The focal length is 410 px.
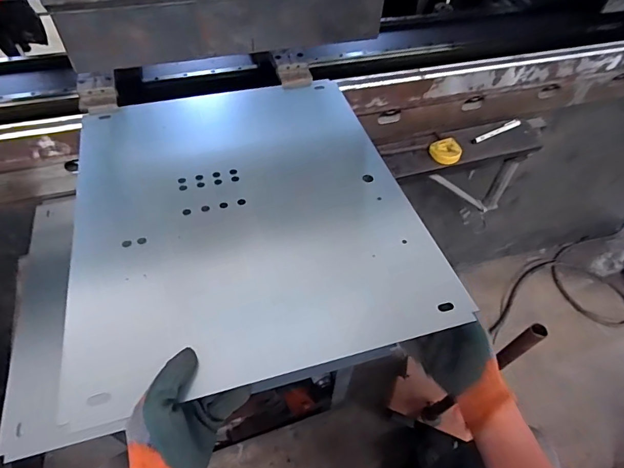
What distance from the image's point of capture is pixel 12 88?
0.91 meters

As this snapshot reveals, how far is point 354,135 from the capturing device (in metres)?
0.68

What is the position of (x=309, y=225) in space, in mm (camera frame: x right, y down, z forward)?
(-4, -12, 568)

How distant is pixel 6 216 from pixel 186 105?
1.334ft

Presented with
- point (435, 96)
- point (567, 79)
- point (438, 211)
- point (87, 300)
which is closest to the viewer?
point (87, 300)

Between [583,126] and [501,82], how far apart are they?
45.4cm

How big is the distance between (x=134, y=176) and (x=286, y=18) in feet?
1.16

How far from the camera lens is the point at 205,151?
64.2cm

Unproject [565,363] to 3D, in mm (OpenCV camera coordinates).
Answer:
(884, 451, 1432)

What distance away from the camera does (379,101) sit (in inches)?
32.15

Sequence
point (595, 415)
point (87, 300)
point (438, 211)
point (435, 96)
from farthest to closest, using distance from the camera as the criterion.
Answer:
point (595, 415) → point (438, 211) → point (435, 96) → point (87, 300)

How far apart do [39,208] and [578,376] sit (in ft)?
5.42

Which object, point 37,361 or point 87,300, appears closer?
point 87,300

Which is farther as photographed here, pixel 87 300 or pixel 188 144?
pixel 188 144

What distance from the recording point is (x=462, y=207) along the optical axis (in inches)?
47.05

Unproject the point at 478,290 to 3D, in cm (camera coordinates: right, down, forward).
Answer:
(61.9, 21.1, 152.8)

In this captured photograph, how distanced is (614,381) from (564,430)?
0.825ft

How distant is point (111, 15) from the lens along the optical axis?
0.59m

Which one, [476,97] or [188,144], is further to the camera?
[476,97]

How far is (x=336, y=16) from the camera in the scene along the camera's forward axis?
0.69 metres

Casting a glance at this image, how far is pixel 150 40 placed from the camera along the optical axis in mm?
626

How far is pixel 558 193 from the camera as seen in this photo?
1462mm

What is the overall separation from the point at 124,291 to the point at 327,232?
262mm
